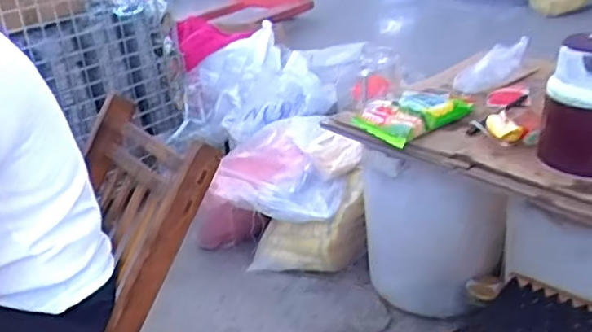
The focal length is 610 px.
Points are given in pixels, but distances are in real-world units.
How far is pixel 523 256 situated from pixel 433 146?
25.3 centimetres

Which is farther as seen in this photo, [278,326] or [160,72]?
[160,72]

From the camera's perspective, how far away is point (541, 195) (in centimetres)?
99.5

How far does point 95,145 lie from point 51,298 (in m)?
0.364

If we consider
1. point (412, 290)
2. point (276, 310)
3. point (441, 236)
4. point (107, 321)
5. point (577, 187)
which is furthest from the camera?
point (276, 310)

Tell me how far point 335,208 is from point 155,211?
2.006ft

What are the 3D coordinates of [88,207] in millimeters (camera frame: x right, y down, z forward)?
(-292, 58, 859)

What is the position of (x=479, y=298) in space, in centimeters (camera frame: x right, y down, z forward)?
(40.2, 28.9, 133.2)

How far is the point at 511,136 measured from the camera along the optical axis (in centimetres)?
112.2

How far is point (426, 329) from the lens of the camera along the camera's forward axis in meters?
1.385

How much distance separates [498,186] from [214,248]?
925mm

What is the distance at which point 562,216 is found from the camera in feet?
3.191

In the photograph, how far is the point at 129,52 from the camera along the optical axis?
5.859 ft

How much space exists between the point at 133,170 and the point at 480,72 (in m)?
0.800

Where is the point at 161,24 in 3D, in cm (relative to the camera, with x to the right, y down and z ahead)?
(-40.4, -42.3, 182.5)

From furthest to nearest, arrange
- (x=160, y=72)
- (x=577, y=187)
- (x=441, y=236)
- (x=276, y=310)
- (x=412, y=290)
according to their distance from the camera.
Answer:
(x=160, y=72)
(x=276, y=310)
(x=412, y=290)
(x=441, y=236)
(x=577, y=187)

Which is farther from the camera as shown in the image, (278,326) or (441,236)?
(278,326)

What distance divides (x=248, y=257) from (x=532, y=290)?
31.60 inches

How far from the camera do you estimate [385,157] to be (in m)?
1.208

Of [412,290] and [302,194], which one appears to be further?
[302,194]

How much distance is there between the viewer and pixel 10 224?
0.726 meters

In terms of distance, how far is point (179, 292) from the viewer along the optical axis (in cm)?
158.8

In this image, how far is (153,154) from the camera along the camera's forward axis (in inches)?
38.95
